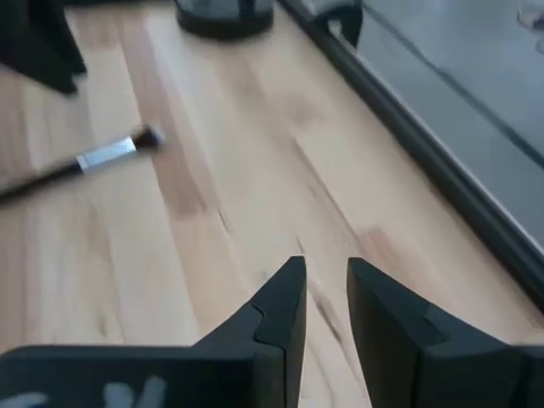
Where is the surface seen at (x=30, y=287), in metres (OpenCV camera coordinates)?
(-0.159, 0.055, 0.248)

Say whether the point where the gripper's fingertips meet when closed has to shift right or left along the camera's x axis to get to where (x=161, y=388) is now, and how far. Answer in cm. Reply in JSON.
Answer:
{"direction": "left", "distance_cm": 2.7}

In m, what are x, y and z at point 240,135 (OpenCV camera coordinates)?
(-0.029, -0.065, 0.350)

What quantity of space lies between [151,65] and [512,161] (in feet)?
5.570

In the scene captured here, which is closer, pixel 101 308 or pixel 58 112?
pixel 101 308

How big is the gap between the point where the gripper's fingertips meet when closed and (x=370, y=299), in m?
0.028

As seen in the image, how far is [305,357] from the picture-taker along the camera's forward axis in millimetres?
226

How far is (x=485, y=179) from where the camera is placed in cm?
151.5

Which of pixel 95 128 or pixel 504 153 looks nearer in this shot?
pixel 95 128

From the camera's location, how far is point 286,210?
0.975ft

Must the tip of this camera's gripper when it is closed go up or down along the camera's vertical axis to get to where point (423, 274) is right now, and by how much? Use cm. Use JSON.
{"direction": "down", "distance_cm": 3.3}

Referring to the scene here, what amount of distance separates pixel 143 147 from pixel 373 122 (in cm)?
22.4

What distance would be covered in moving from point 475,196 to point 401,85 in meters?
1.813

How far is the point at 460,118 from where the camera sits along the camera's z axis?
176.4 cm

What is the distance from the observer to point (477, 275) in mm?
267

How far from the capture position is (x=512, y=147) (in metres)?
1.651

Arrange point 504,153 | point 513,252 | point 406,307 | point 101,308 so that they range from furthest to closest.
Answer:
point 504,153 → point 513,252 → point 101,308 → point 406,307

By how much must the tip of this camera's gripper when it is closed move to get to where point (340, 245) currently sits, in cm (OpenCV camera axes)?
(3.6, 1.2, 17.0)

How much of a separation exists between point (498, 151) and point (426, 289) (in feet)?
5.521

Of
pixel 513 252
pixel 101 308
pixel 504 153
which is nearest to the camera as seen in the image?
pixel 101 308

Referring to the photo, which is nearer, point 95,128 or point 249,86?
point 95,128

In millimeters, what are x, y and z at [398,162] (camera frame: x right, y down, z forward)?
(118, -38, 337)

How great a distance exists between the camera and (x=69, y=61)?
27.2 centimetres

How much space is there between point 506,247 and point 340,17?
34.4cm

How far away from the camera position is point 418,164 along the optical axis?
0.337m

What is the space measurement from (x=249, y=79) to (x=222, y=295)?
25.4 cm

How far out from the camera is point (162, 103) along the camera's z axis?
374mm
